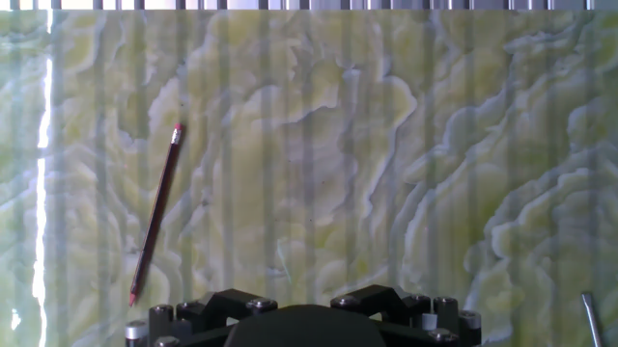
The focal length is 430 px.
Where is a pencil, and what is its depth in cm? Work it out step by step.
Location: (175, 145)
Endpoints: (132, 305), (181, 125)
Size in pixels = sqrt((181 - 132)^2 + (305 - 125)^2) = 187 px
Physical size: about 17.9 cm
Depth = focal length * physical size / size in pixels = 430 * 17.9 / 187 = 41.2 cm
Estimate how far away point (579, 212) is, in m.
0.429
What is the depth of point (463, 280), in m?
0.426
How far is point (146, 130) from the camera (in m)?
0.420
